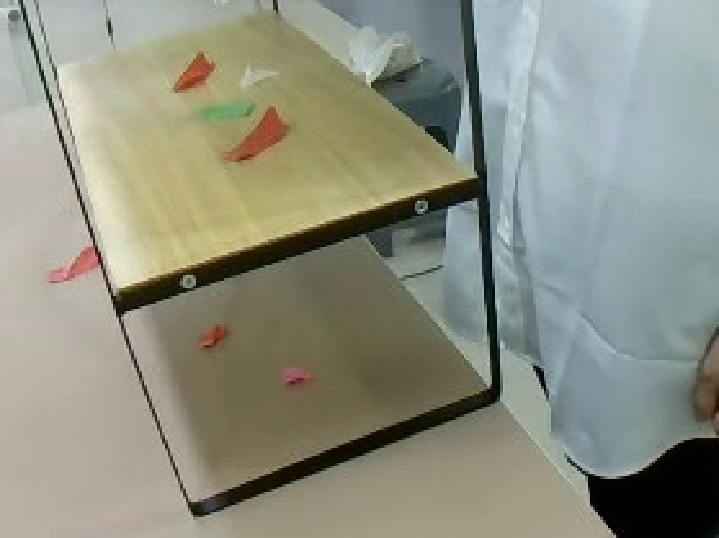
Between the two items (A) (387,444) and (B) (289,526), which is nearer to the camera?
(B) (289,526)

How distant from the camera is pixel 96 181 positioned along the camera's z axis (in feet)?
1.827

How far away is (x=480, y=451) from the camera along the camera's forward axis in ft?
1.785

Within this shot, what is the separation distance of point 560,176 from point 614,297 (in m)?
0.099

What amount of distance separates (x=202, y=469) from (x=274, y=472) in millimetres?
50

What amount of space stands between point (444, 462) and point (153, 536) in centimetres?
17.9

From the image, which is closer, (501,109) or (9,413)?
(9,413)

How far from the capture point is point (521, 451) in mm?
539

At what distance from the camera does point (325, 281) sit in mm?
726

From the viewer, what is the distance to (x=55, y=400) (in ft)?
2.107

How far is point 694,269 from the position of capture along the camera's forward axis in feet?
2.071

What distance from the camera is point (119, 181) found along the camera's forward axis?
21.77 inches

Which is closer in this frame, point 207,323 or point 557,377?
point 207,323

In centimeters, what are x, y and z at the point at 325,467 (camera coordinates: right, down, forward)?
(-2.1, 11.9, 55.2)

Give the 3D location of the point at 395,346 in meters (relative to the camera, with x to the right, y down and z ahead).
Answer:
(0.025, 0.054, 0.646)

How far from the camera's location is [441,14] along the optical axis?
3.466 metres

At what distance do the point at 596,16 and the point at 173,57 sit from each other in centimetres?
34.0

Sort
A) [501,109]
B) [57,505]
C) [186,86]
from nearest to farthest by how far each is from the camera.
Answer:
[57,505] < [186,86] < [501,109]

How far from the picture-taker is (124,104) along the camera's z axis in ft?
2.182

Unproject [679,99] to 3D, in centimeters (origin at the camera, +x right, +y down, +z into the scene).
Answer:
(20.9, -11.4, 58.0)

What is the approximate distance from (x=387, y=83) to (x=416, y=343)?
184.1 centimetres

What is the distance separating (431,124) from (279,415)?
1824mm

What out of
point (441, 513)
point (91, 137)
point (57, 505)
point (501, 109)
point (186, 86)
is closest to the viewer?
point (441, 513)
